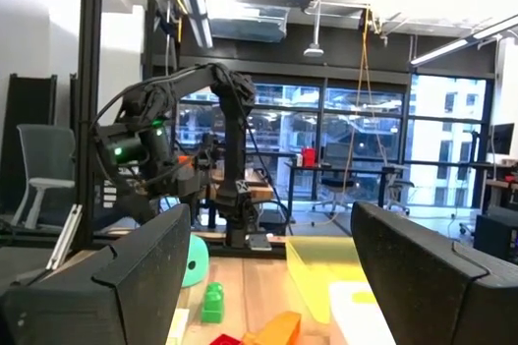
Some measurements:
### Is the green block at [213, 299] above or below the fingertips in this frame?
Below

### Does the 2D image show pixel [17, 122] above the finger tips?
Yes

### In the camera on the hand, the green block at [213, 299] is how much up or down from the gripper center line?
Down by 310 millimeters

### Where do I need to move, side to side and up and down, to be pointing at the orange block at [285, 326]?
Right by 41 millimeters and down by 304 millimeters

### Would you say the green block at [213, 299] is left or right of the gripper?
Left

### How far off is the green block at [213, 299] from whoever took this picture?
Roughly 494 millimeters

